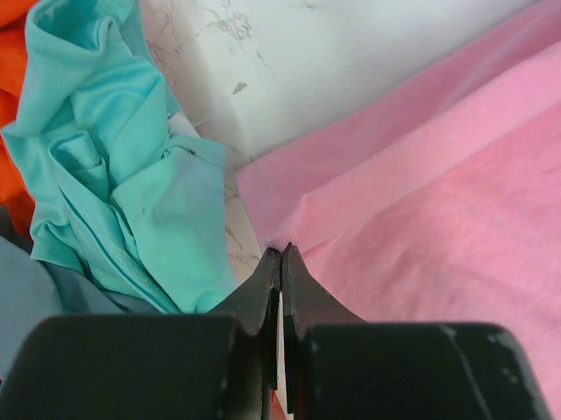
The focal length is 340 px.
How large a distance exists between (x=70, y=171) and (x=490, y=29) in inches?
11.01

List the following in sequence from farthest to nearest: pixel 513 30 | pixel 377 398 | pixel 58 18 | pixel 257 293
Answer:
pixel 513 30 > pixel 58 18 > pixel 257 293 > pixel 377 398

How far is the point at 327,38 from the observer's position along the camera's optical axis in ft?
0.81

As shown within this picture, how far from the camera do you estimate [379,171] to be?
0.565 ft

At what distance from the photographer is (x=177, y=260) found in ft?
0.59

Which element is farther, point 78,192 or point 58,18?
point 78,192

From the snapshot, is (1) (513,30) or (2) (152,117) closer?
(2) (152,117)

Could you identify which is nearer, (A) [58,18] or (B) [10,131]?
(A) [58,18]

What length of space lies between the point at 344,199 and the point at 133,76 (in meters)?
0.13

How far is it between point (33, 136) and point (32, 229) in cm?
8.2

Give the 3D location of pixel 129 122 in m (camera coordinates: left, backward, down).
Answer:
(0.086, -0.188, -0.049)

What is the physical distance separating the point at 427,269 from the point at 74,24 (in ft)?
0.85

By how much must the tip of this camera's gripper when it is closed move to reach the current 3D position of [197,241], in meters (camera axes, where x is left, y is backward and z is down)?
(0.046, -0.038, -0.002)

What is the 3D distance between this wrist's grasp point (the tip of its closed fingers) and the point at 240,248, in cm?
13.3

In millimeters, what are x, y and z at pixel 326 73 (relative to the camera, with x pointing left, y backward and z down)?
(-30, -249, -100)

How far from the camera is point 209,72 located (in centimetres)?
26.1

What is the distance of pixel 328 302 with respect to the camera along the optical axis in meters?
0.09

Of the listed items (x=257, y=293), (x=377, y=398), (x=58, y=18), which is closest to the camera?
(x=377, y=398)

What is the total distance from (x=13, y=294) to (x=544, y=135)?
38.0cm

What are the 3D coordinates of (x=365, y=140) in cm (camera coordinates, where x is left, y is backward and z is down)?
(-5.8, -24.8, -5.1)

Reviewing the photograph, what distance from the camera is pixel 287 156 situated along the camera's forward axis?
25.9 centimetres

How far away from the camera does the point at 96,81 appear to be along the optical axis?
0.18 metres

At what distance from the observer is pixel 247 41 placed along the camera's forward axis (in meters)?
0.25

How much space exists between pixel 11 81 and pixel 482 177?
13.09 inches

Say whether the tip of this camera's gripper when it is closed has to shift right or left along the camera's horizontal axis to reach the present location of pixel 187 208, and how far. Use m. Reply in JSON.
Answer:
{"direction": "left", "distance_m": 0.052}

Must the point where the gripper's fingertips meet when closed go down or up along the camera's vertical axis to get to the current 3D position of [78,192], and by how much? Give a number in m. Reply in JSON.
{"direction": "up", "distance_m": 0.028}

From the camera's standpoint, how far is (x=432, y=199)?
243mm
